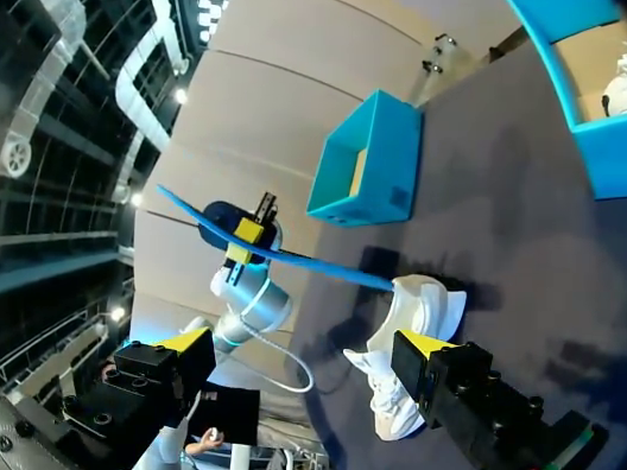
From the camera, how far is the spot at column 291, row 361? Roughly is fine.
94 centimeters
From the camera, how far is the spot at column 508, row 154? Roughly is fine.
30 centimeters
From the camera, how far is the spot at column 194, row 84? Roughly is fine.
158 centimeters
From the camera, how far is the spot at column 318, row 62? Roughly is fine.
171 centimeters
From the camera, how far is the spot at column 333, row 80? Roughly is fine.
180 centimeters
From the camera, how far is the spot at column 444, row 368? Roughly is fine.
6 centimeters
